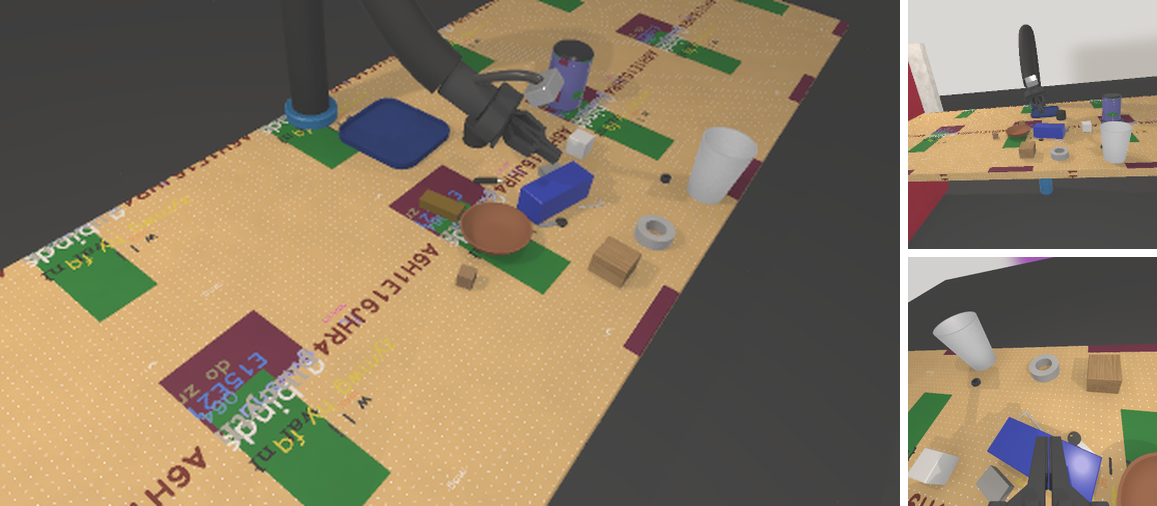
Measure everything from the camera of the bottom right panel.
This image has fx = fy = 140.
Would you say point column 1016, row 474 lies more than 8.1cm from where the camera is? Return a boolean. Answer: true
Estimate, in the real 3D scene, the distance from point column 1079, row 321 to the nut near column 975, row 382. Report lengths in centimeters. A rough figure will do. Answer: 147cm
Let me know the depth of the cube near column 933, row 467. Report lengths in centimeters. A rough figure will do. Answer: 19cm
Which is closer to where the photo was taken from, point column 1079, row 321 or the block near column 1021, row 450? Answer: the block near column 1021, row 450
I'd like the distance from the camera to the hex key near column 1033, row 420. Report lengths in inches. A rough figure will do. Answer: 9in
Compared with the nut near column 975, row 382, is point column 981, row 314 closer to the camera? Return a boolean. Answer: false
